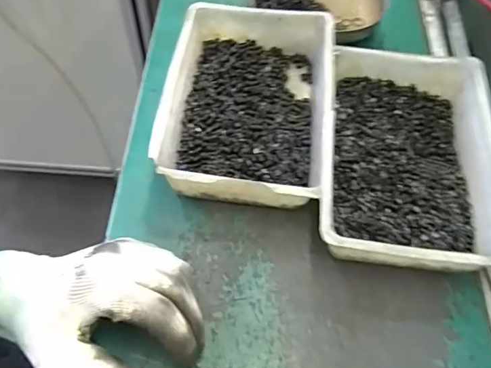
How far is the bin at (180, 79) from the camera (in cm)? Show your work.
Edges: (238, 6), (238, 203)
Actual size ~ 17.8 cm
Apparent size = 203 - 6 = 197 px
Focal length ~ 460 px
Distance from the camera = focal length * actual size / apparent size = 460 * 17.8 / 197 = 41.6 cm
